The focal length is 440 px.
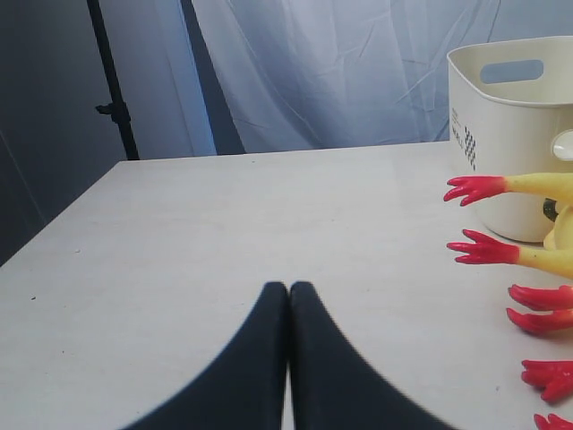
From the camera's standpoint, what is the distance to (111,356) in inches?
14.42

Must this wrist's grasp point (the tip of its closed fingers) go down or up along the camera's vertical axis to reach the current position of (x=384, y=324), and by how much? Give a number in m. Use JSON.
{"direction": "down", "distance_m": 0.073}

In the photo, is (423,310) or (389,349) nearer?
(389,349)

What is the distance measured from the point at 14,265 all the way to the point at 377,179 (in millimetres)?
440

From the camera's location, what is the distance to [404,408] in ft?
0.210

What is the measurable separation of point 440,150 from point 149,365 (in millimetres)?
465

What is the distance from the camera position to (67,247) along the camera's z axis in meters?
0.518

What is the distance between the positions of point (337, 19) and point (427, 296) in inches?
20.20

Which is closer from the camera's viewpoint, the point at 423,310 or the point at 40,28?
the point at 423,310

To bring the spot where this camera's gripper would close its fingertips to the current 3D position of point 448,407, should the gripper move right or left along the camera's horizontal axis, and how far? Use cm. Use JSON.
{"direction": "right", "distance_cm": 10.6}

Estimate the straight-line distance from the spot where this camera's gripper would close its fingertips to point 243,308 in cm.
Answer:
28.5

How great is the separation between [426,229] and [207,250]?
23.4 cm

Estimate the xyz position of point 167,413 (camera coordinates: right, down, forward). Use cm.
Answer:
(-1.6, 3.0, 6.1)

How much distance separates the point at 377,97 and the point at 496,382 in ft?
1.846

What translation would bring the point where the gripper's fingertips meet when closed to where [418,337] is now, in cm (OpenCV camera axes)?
(10.2, 7.8, 22.4)

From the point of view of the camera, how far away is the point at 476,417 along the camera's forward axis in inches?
11.19

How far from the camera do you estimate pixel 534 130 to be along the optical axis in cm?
36.4

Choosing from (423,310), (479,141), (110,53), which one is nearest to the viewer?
(423,310)

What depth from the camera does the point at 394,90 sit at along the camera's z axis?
76.7 cm

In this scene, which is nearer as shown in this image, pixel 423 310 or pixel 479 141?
pixel 423 310

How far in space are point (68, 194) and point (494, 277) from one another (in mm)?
991

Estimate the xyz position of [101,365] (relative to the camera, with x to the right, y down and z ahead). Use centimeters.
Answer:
(-14.8, 13.7, 35.9)

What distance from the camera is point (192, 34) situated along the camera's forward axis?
82.2 centimetres

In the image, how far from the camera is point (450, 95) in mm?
531

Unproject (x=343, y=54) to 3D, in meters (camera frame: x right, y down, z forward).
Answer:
(0.099, -0.240, 0.754)

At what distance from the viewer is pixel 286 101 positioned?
861 millimetres

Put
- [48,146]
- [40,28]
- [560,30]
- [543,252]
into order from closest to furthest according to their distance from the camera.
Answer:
[543,252], [560,30], [40,28], [48,146]
